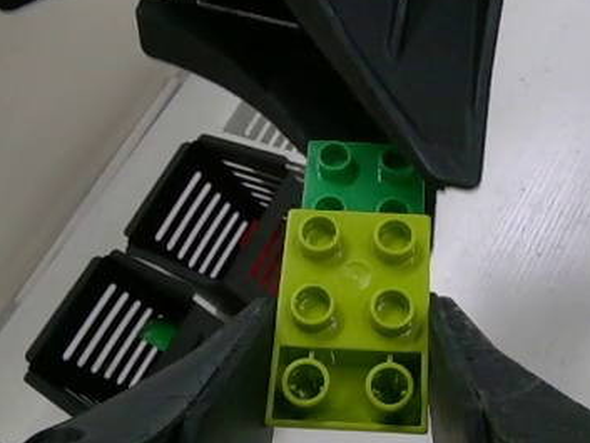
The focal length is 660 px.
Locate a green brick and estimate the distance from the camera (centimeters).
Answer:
(361, 176), 16.0 centimeters

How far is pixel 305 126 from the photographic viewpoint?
0.623 ft

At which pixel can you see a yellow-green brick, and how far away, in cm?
[348,281], 13.5 cm

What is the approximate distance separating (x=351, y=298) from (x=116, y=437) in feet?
0.216

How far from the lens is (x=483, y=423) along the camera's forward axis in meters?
0.075

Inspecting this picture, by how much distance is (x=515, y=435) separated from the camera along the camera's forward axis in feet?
0.226

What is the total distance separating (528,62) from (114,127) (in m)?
0.366

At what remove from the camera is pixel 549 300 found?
38.3 cm

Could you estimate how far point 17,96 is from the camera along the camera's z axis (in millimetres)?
535

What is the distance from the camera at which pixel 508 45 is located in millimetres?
491

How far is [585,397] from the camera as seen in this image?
34.7 centimetres

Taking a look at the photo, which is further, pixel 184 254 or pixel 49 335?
pixel 184 254

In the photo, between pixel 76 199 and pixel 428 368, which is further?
pixel 76 199

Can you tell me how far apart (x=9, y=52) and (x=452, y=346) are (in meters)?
0.498

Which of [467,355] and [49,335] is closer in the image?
[467,355]

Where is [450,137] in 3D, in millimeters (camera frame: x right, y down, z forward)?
(35, -19, 144)

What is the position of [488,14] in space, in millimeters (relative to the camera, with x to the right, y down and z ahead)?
(46, -50, 153)

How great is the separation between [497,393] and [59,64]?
53.7cm

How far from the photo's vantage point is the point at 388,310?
131mm
